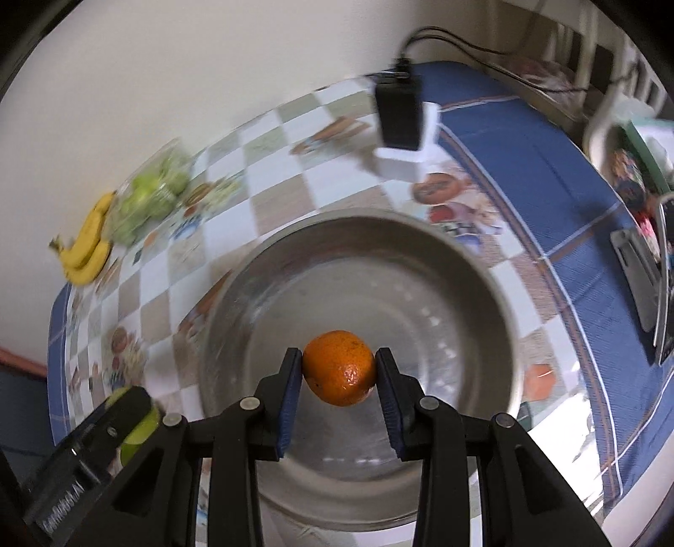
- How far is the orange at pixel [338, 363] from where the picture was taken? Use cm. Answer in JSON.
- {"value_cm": 10.3}
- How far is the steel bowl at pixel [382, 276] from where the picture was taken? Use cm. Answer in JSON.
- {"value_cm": 19.9}
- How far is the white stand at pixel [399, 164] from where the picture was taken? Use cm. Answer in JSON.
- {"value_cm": 21.1}
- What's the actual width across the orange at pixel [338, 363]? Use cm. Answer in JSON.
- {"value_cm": 3.2}
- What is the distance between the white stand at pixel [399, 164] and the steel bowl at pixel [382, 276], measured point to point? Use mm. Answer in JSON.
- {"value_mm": 106}
